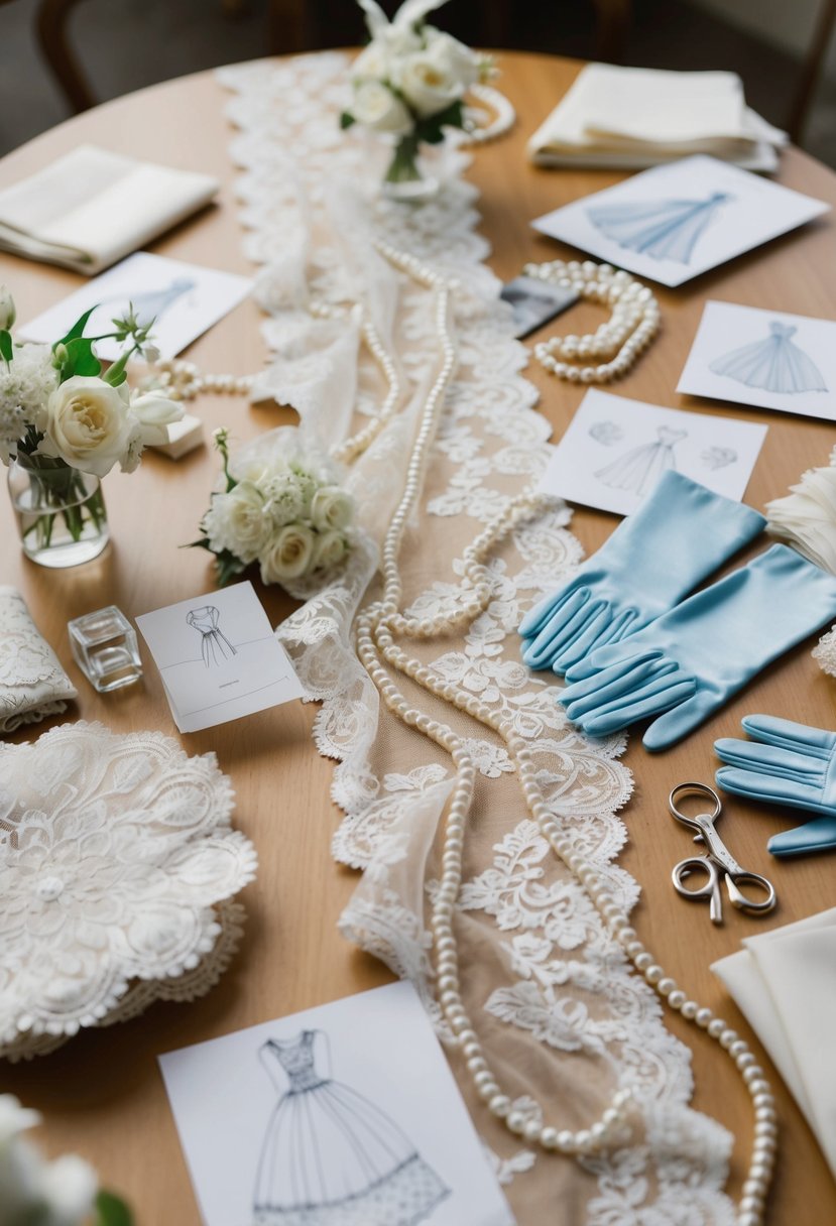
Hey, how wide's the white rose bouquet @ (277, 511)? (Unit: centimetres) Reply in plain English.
Maybe 12 centimeters.
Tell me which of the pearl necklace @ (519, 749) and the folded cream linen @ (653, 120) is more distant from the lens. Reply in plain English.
My answer is the folded cream linen.
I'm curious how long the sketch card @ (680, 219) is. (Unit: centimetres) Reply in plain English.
Around 28 centimeters long.
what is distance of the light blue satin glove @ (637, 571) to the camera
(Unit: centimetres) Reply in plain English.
I'd estimate 127 centimeters.
